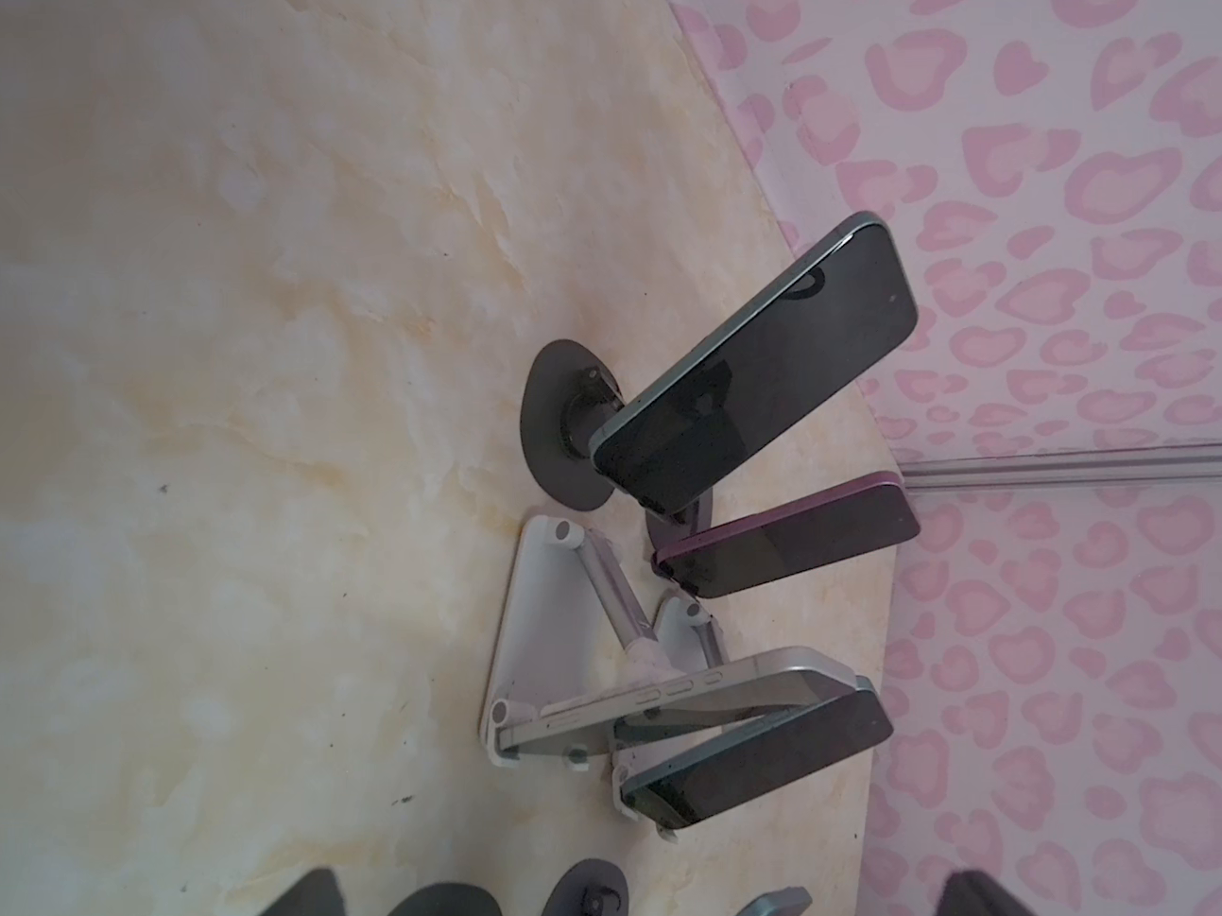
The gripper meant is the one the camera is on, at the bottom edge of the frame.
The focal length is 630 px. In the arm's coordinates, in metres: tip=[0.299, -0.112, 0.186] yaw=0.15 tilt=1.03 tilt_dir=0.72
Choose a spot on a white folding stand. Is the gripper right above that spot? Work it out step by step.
White folding stand: at (532, 626)
Going straight down, the gripper lands at: (163, 727)
Gap right in the picture ≈ 0.151 m
Gap up in the picture ≈ 0.017 m
Picture right, in the arm's axes = (cos(yaw), sin(yaw)) = (cos(0.15), sin(0.15)) = (0.989, 0.149)
Picture up, in the arm's axes = (-sin(yaw), cos(yaw)) = (-0.149, 0.989)
Move = gap right × picture right + gap up × picture up = 0.151 × (0.989, 0.149) + 0.017 × (-0.149, 0.989) = (0.147, 0.039) m
Target = tip + move = (0.299, -0.112) + (0.147, 0.039) = (0.446, -0.073) m
Distance to move = √(0.147² + 0.039²) = 0.152 m
Lined up (within 0.02 m)? 0.152 ≥ 0.02, so no
